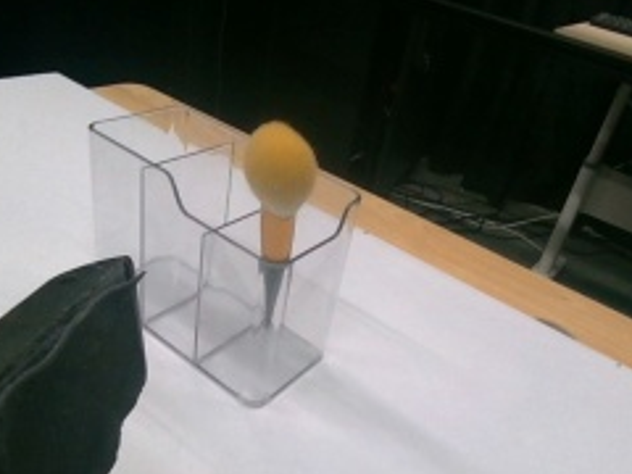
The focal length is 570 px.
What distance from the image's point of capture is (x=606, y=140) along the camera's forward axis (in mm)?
1476

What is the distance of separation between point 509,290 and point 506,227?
1.631 m

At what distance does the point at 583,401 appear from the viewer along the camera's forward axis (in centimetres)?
32.3

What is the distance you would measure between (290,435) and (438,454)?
7.3 cm

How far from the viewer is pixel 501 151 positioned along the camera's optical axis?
2.079 metres

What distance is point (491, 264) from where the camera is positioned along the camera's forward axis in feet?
1.572

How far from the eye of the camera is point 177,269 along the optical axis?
0.279 meters

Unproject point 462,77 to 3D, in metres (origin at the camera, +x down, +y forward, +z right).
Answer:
(-0.581, 2.061, 0.535)

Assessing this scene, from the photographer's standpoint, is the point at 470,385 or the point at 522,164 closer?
the point at 470,385

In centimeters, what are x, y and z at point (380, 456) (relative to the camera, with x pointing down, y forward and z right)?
(10.5, 27.0, 3.1)

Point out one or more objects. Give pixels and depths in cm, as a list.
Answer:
- rounded yellow-orange wooden knob (280, 167): 17.3 cm

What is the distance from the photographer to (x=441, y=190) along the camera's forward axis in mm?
2185

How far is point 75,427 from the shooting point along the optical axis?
7.1 cm

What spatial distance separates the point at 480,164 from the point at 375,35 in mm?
827

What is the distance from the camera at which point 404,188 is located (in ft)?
6.971

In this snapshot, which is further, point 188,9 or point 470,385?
point 188,9

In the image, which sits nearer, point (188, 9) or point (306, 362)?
point (306, 362)

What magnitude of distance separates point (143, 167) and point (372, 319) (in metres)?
0.169
